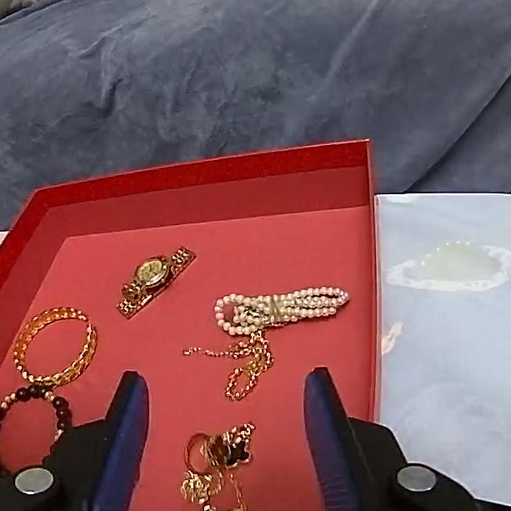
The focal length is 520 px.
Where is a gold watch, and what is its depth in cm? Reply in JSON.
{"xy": [153, 275], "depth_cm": 31.0}
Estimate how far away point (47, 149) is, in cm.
87.4
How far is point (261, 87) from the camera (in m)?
0.707
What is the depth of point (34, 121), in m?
0.846
